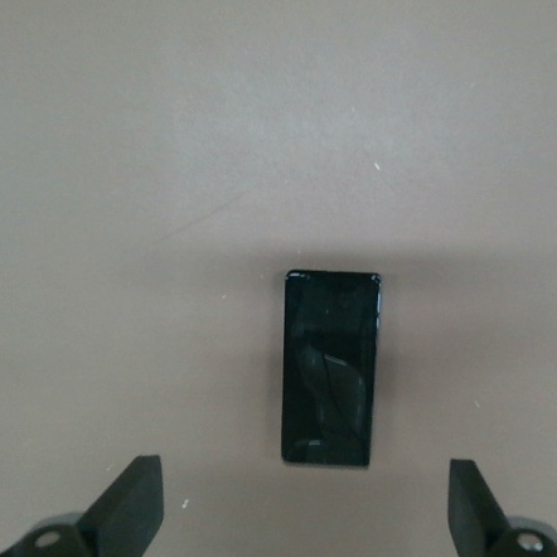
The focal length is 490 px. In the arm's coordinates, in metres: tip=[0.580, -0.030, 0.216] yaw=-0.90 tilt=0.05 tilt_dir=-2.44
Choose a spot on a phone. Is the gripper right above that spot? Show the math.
Phone: at (332, 306)
Going straight down, the gripper lands at: (324, 327)
Offset right in the picture ≈ 0.006 m
Offset up in the picture ≈ 0.016 m
Picture right, in the arm's axes = (cos(yaw), sin(yaw)) = (cos(-0.90), sin(-0.90)) = (0.622, -0.783)
Picture up, in the arm's axes = (-sin(yaw), cos(yaw)) = (0.783, 0.622)
Move = offset right * picture right + offset up * picture up = 0.006 * (0.622, -0.783) + 0.016 * (0.783, 0.622) = (0.016, 0.005) m
Goal = tip + move = (0.580, -0.030) + (0.016, 0.005) = (0.596, -0.025) m
Distance to move = sqrt(0.016^2 + 0.005^2) = 0.017 m
Lined up (within 0.02 m)? 0.017 < 0.02, so yes
